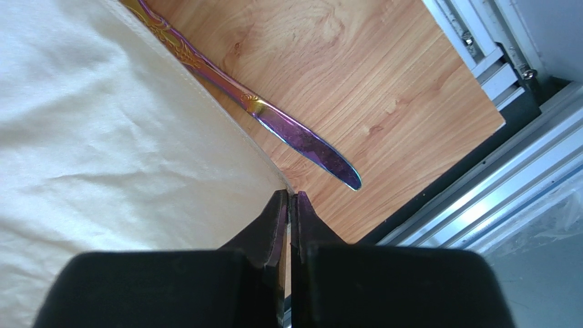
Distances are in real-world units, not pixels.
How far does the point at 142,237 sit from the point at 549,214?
40.3 centimetres

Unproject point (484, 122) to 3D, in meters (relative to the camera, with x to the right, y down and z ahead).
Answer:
(0.163, -0.033, 0.241)

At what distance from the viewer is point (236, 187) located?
9.35 inches

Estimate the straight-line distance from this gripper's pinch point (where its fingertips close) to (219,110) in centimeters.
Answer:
9.2

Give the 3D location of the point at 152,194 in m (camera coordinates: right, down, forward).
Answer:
(-0.107, 0.025, 0.231)

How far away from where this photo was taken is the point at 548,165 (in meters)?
0.273

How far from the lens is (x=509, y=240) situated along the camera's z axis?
1.044 ft

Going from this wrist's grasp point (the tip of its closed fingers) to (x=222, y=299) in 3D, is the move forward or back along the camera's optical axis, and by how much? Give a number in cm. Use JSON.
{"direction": "back", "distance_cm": 11.8}

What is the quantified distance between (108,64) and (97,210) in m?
0.119

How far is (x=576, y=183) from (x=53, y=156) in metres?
0.460

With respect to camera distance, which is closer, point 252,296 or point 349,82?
point 252,296

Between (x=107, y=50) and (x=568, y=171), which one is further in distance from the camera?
(x=568, y=171)

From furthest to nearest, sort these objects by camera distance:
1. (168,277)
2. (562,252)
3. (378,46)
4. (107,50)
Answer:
1. (562,252)
2. (378,46)
3. (107,50)
4. (168,277)

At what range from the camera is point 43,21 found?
0.168 metres

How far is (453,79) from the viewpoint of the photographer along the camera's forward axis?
0.219 meters

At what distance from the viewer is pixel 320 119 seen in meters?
0.222

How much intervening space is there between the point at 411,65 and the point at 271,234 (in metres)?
0.178

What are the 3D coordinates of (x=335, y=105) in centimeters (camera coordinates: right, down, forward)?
(3.6, -4.3, 21.7)

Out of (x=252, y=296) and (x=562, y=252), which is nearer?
(x=252, y=296)

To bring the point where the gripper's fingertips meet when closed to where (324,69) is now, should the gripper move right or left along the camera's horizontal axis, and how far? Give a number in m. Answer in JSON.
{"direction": "right", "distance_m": 0.026}

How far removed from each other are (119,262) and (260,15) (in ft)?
0.593

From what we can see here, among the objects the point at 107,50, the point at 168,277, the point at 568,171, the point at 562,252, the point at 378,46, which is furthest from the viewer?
the point at 562,252

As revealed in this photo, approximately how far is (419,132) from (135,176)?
0.740 feet

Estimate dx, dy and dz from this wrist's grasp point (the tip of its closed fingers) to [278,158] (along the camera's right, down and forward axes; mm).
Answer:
(-7, -21, 85)

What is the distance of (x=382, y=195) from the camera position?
0.268 m

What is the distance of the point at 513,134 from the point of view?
26.4 cm

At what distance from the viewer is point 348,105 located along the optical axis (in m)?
0.219
